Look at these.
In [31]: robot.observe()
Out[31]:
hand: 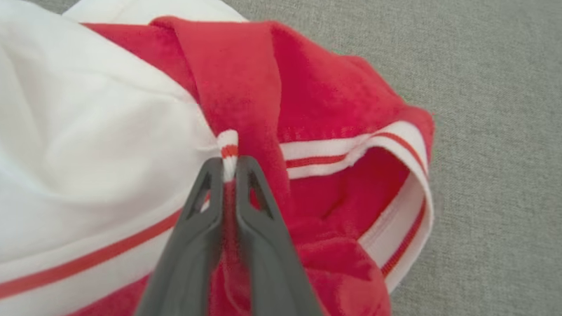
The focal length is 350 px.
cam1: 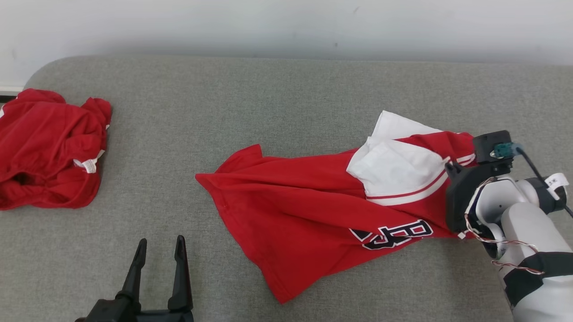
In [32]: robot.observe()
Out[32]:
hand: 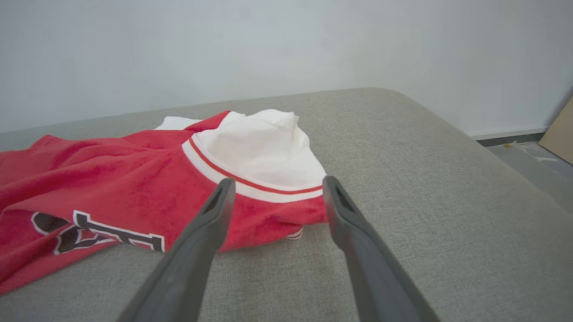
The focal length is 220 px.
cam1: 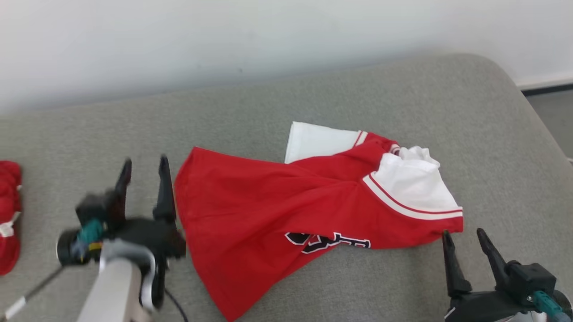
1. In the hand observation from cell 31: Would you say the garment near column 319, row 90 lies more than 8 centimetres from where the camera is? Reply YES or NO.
YES
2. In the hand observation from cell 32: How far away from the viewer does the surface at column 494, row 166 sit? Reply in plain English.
From the lens, the surface at column 494, row 166 is about 26.0 centimetres away.
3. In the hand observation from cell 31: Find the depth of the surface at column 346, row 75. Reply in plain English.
The z-distance from the camera to the surface at column 346, row 75 is 14.5 centimetres.
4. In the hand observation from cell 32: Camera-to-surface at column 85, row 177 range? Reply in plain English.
Measured from the camera, the surface at column 85, row 177 is 19.6 centimetres away.
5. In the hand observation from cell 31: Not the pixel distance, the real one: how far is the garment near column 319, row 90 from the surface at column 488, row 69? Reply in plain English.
The actual distance between the garment near column 319, row 90 and the surface at column 488, row 69 is close to 12.3 centimetres.
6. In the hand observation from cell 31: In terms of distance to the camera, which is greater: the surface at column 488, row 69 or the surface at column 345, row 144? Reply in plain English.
Out of the surface at column 488, row 69 and the surface at column 345, row 144, the one further from the camera is the surface at column 488, row 69.
